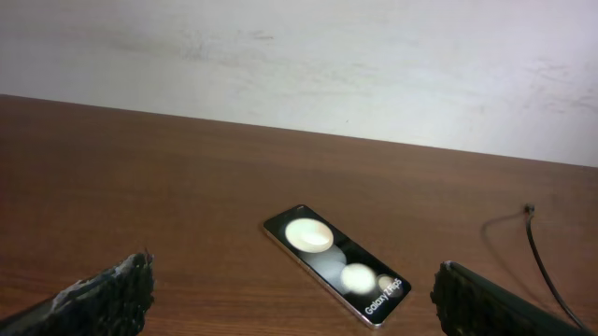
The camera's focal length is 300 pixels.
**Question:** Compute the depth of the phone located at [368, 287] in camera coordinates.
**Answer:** approximately 30.3 centimetres

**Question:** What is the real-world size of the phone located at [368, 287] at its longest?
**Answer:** approximately 16.4 centimetres

